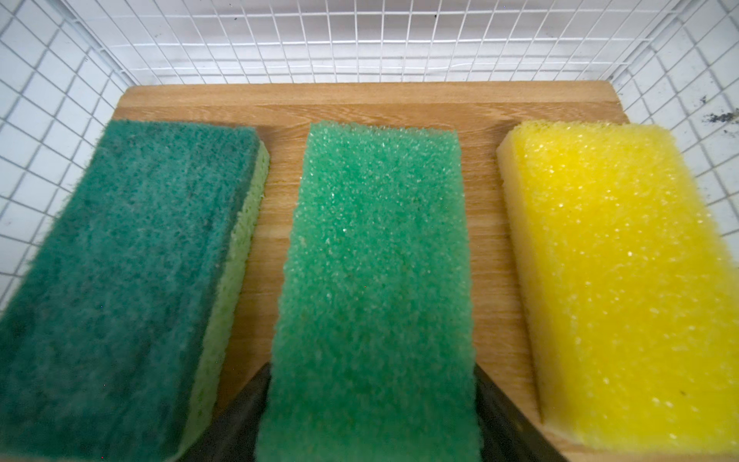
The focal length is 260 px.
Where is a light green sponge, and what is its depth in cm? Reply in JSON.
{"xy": [372, 259], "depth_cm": 9.4}
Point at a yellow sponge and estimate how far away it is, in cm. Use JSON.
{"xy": [624, 280], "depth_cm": 9.1}
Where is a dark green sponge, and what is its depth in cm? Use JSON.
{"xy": [132, 259], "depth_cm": 9.4}
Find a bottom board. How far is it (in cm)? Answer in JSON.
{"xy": [359, 104], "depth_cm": 14.8}
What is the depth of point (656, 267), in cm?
9.3
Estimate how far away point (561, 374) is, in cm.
8.6
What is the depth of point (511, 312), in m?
0.107
